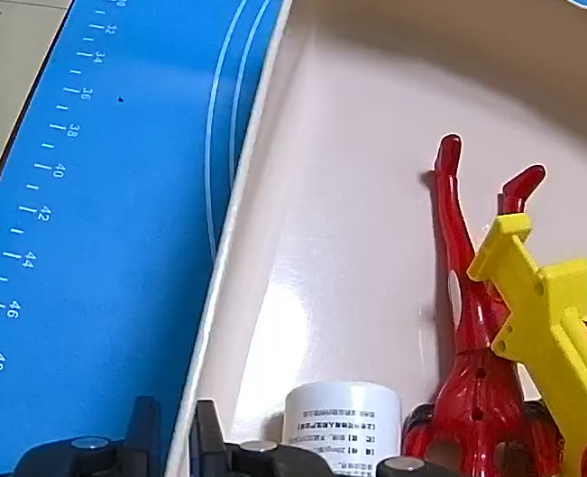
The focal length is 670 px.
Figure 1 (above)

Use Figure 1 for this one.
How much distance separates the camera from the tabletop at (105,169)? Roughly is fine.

Approximately 26 cm.

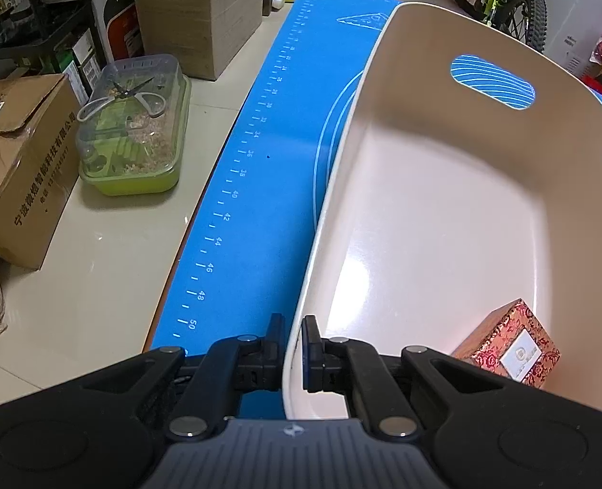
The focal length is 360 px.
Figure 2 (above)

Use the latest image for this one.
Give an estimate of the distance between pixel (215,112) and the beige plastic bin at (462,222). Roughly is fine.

Approximately 81 cm.

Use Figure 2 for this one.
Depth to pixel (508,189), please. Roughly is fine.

Approximately 29 cm.

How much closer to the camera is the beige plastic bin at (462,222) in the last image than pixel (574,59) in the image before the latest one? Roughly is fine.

4 cm.

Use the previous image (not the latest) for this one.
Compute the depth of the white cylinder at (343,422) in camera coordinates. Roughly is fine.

Approximately 19 cm.

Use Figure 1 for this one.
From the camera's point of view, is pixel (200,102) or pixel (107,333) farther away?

Pixel (200,102).

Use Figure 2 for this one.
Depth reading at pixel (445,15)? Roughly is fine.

Approximately 21 cm.

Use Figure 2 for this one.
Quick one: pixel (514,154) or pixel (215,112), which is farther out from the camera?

Pixel (215,112).

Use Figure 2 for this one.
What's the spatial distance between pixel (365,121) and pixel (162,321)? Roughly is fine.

Approximately 22 cm.

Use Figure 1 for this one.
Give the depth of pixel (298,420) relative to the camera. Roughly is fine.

Approximately 20 cm.

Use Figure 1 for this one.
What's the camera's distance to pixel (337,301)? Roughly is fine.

Approximately 25 cm.

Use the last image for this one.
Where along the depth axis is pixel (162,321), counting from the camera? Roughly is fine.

Approximately 21 cm.

